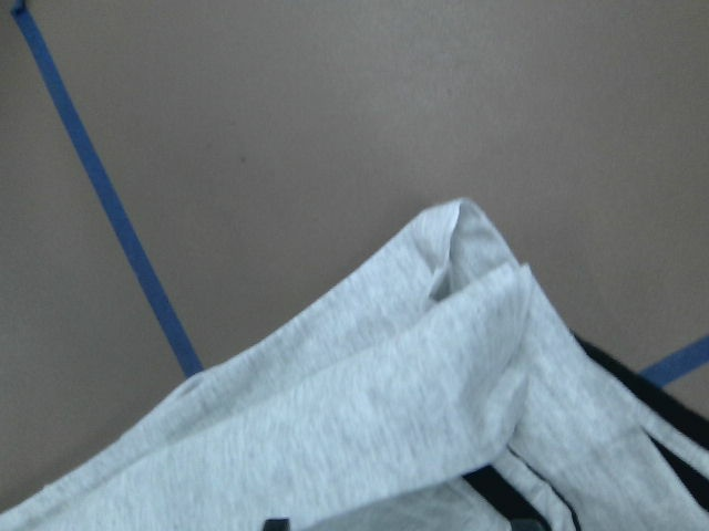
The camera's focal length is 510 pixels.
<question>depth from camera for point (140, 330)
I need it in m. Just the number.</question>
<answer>0.26</answer>
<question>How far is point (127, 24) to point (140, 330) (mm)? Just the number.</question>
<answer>169</answer>
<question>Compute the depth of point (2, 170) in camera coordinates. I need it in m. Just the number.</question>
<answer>0.28</answer>
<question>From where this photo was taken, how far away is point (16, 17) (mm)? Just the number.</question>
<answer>295</answer>
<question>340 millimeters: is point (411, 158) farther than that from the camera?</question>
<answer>no</answer>
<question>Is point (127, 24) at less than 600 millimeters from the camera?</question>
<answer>yes</answer>
